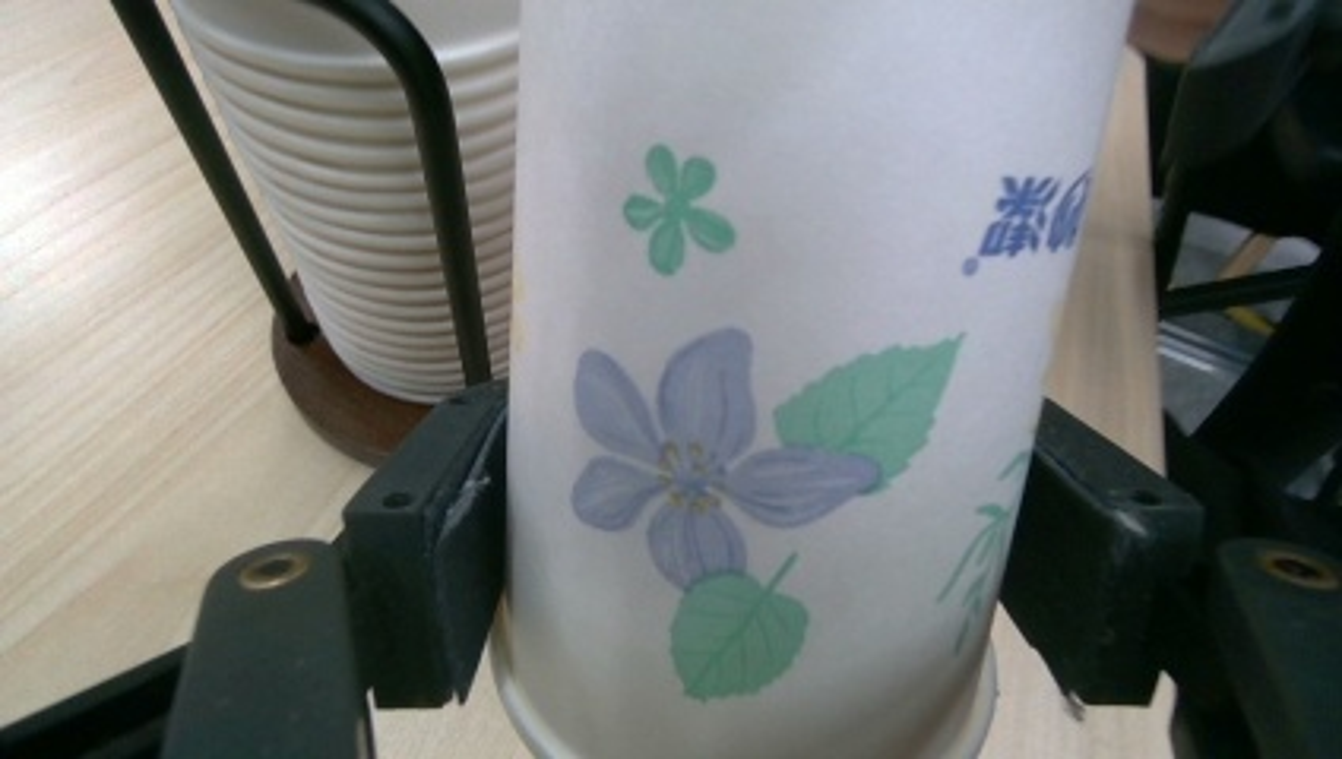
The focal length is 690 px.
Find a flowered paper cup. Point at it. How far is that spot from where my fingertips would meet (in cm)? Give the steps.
Where the fingertips would meet: at (730, 425), depth ≈ 11.4 cm
Flowered paper cup: at (802, 166), depth ≈ 4.4 cm
Ahead = object depth − fingertip depth = 4.4 − 11.4 = -7.0 cm
Right of the fingertips ≈ -0.1 cm
Down from the fingertips ≈ -2.1 cm
Distance = √(ahead² + right² + down²) = √((-7.0)² + (-0.1)² + (-2.1)²) = 7.3 cm
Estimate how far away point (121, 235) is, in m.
0.221
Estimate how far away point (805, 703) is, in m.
0.057
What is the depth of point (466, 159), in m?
0.130
